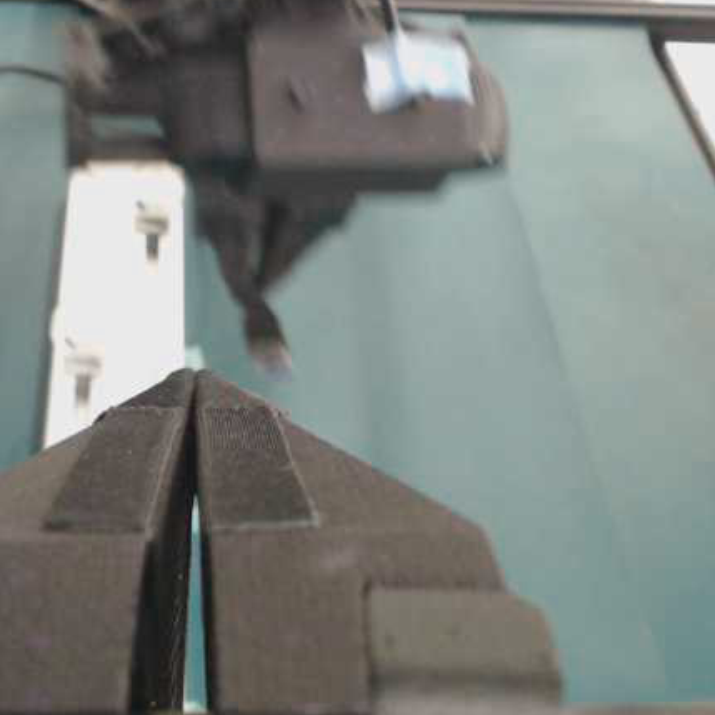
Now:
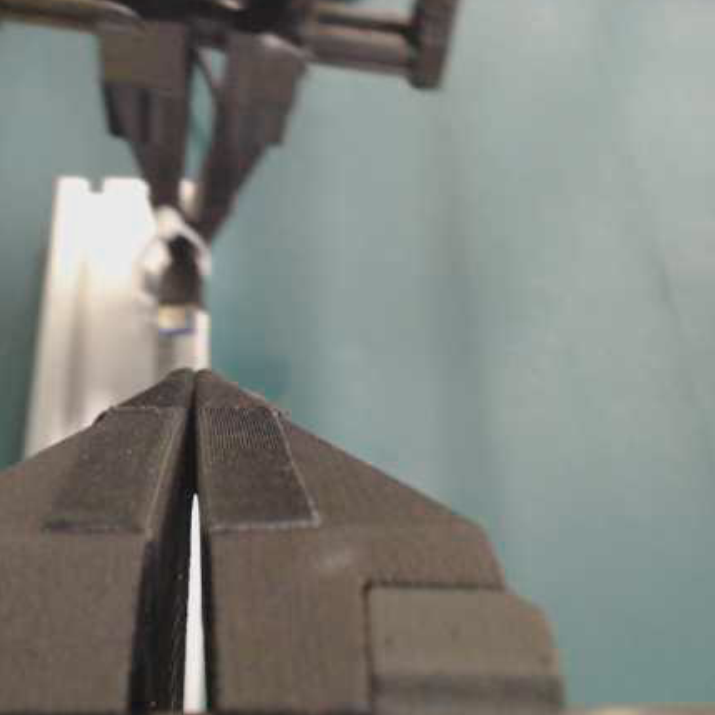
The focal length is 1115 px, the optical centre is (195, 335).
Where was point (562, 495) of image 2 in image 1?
[440, 347]
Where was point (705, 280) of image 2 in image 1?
[548, 214]
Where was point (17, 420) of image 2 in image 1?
[47, 307]
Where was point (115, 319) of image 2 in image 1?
[116, 234]
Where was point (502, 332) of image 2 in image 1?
[398, 249]
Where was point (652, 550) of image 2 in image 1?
[505, 379]
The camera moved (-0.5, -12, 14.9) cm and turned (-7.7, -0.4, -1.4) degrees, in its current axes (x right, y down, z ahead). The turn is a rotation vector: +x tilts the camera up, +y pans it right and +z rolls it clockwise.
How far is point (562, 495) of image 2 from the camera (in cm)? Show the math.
Match in image 1: (440, 347)
Lens distortion: small
Corrected for the turn = (440, 347) rotated by (7.7, 0.4, 1.4) degrees = (451, 203)
Parallax in y = 203 - 495 = -292 px
Pixels from centre = 203 - 335 = -132 px
Depth = (focal length × move down - pixels from centre × move ahead) / parallax = (1115 × (-12) - (-132) × 14.9) / (-292) = (-13380 - (-1966.8)) / (-292) = -11413.2 / (-292) = 39.1 cm
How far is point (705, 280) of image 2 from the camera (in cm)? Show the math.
Match in image 1: (548, 214)
Lens distortion: small
Corrected for the turn = (548, 214) rotated by (7.7, 0.4, 1.4) degrees = (570, 68)
Parallax in y = 68 - 280 = -212 px
Pixels from centre = 68 - 335 = -267 px
Depth = (focal length × move down - pixels from centre × move ahead) / parallax = (1115 × (-12) - (-267) × 14.9) / (-212) = (-13380 - (-3978.3)) / (-212) = -9401.7 / (-212) = 44.3 cm
